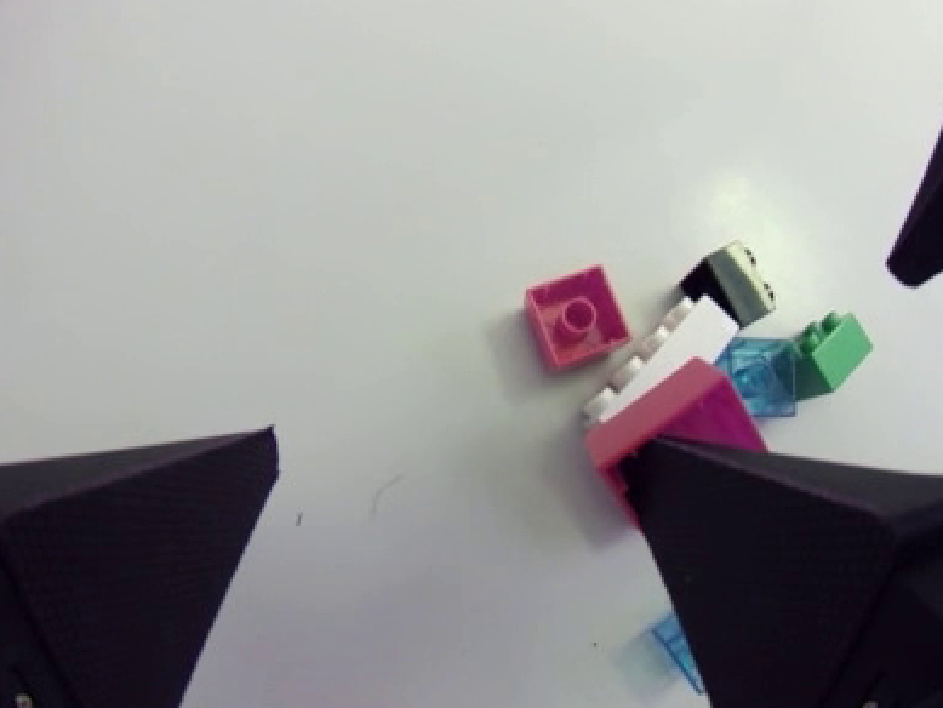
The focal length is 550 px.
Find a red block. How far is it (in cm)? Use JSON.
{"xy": [570, 304], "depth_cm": 20.2}
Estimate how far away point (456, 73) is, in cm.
26.4
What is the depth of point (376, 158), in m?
0.25
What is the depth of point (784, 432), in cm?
20.2
